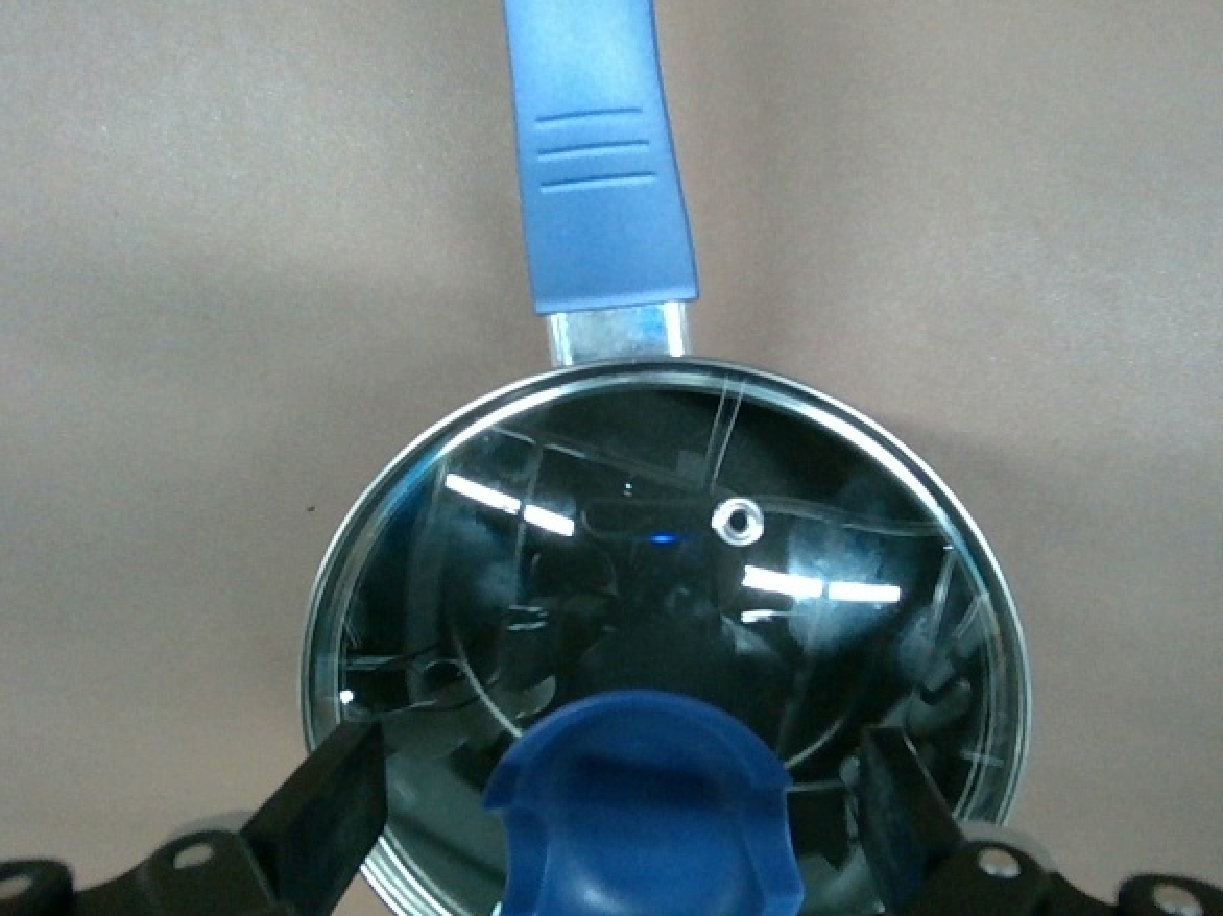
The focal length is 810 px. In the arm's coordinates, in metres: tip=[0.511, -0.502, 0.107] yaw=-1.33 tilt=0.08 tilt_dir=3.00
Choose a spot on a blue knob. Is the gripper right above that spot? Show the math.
Blue knob: at (641, 827)
Going straight down, the gripper lands at: (623, 771)
Offset right in the image ≈ 0.006 m
Offset up in the image ≈ -0.002 m
Image right, in the arm's axes = (cos(yaw), sin(yaw)) = (cos(-1.33), sin(-1.33)) = (0.238, -0.971)
Image up, in the arm's axes = (-sin(yaw), cos(yaw)) = (0.971, 0.238)
Move = offset right * image right + offset up * image up = 0.006 * (0.238, -0.971) + (-0.002) * (0.971, 0.238) = (-0.001, -0.006) m
Target = tip + move = (0.511, -0.502) + (-0.001, -0.006) = (0.510, -0.508) m
Length of the move = sqrt((-0.001)^2 + (-0.006)^2) = 0.006 m
Lined up (within 0.02 m)? 0.006 < 0.02, so yes
